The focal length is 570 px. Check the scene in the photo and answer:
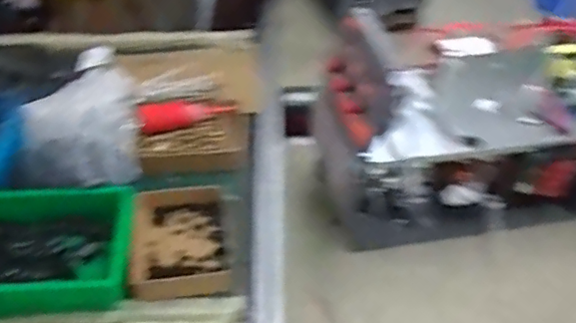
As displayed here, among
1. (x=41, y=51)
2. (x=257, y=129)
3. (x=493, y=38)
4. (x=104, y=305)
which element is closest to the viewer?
(x=104, y=305)

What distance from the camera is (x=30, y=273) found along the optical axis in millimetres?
764

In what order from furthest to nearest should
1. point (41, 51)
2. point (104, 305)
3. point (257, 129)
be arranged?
point (41, 51) > point (257, 129) > point (104, 305)

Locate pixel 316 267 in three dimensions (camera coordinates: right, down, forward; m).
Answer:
(0.042, 0.157, 0.842)

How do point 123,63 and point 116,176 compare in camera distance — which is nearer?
point 116,176

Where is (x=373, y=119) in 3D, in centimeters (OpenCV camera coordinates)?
(10.7, -5.3, 71.9)

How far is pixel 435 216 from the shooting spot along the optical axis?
0.893 m

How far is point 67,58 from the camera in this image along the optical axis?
48.29 inches

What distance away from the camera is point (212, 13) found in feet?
4.828

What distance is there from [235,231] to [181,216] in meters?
0.102

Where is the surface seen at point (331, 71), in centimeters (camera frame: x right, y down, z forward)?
(6.2, -12.8, 81.2)

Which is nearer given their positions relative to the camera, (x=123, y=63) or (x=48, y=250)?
(x=48, y=250)

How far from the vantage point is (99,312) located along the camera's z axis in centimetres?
76.1

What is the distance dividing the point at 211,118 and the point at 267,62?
312 mm

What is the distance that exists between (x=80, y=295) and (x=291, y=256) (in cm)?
30.5

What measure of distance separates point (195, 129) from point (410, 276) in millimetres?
439

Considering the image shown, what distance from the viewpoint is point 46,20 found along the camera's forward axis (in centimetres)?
227.0

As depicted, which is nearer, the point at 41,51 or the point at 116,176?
the point at 116,176

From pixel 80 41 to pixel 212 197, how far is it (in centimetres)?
61.5

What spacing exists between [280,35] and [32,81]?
0.552m

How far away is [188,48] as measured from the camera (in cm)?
125.2

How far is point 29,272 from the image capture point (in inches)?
30.08

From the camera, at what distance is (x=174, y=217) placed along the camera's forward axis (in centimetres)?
87.8
